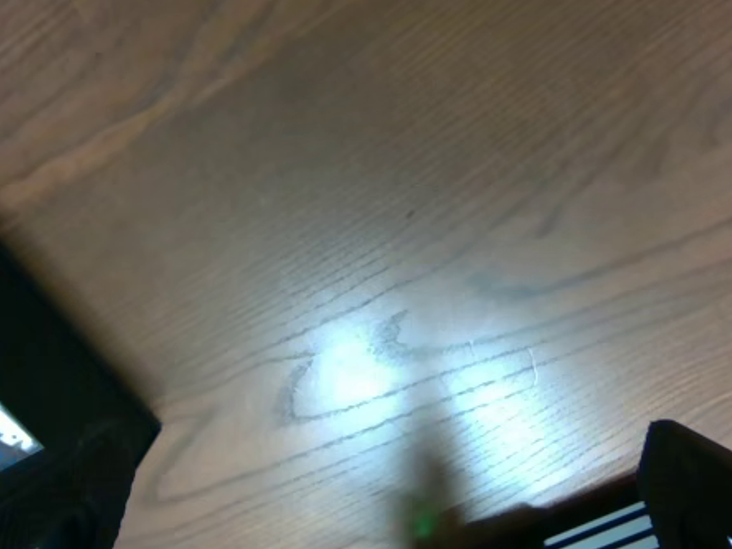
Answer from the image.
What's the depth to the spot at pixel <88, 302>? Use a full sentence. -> In this image, the depth of the spot at pixel <88, 302> is roughly 0.377 metres.
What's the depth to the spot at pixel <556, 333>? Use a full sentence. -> In this image, the depth of the spot at pixel <556, 333> is roughly 0.362 metres.
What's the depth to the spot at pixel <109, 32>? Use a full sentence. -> In this image, the depth of the spot at pixel <109, 32> is roughly 0.316 metres.
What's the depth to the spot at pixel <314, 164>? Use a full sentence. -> In this image, the depth of the spot at pixel <314, 164> is roughly 0.334 metres.
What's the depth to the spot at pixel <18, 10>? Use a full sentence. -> In this image, the depth of the spot at pixel <18, 10> is roughly 0.315 metres.
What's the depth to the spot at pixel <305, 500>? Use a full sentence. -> In this image, the depth of the spot at pixel <305, 500> is roughly 0.423 metres.
